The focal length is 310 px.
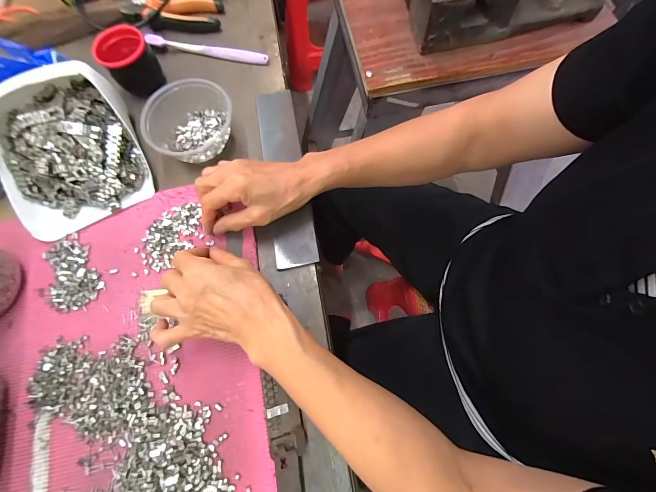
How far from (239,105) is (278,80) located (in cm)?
6.6

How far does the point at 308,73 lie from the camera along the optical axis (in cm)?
126.6

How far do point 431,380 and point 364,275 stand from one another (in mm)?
572

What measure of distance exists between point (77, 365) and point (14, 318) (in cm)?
10.0

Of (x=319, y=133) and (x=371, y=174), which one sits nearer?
(x=371, y=174)

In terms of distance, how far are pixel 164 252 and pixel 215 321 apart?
0.443 feet

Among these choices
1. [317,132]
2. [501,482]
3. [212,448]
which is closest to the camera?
[501,482]

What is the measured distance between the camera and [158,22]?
0.47 meters

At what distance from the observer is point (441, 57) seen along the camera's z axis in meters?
0.48

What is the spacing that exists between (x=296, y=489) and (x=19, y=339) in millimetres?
334

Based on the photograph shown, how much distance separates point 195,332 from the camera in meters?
0.28

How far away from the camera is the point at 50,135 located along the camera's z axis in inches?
13.75

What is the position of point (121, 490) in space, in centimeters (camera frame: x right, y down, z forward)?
(-18.9, 22.4, 28.7)

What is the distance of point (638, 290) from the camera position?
0.18 m

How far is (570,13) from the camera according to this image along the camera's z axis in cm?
46.9

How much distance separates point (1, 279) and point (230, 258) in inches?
9.61

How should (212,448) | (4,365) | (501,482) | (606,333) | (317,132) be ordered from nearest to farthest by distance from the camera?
(606,333), (501,482), (212,448), (4,365), (317,132)

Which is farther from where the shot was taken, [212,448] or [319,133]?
[319,133]

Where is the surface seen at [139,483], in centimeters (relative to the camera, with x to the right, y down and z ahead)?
(-17.2, 21.6, 28.5)

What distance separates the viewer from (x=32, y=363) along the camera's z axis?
0.33 m

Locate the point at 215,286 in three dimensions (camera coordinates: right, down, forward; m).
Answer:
(-0.097, 0.035, 0.270)

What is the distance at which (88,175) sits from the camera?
1.212 ft

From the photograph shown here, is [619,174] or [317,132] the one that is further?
[317,132]
